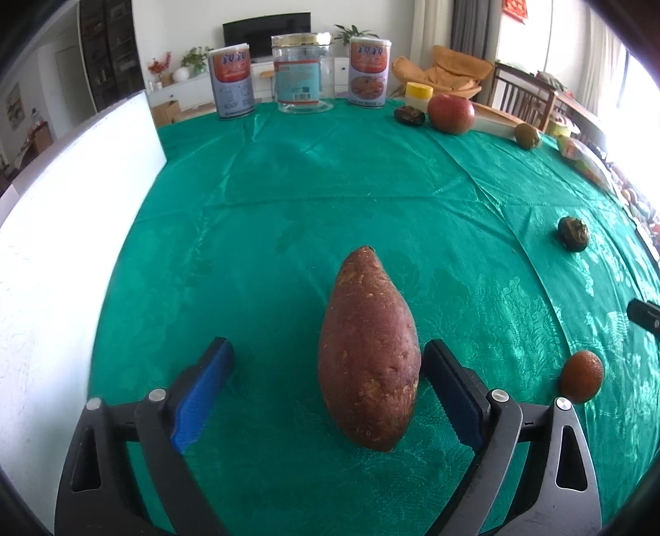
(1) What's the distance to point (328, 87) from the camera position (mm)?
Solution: 302 millimeters
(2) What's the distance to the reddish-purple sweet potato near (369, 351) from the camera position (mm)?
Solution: 84 millimeters
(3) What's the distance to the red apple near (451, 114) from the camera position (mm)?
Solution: 259 millimeters
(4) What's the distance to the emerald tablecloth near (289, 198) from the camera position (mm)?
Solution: 186 millimeters
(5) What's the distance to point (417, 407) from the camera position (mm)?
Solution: 99 millimeters
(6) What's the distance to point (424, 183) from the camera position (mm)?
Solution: 203 millimeters
